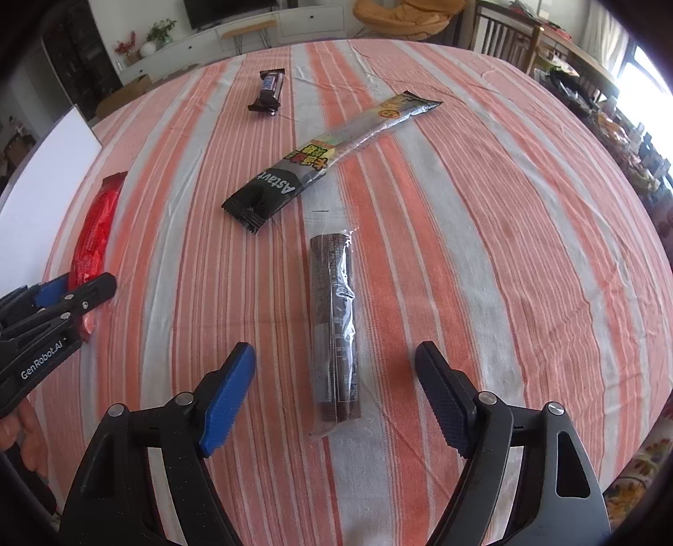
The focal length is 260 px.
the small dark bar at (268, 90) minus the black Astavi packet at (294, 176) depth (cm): 5.6
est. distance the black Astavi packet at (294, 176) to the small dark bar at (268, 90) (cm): 14.5
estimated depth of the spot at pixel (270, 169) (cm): 16.1
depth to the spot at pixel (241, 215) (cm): 15.3
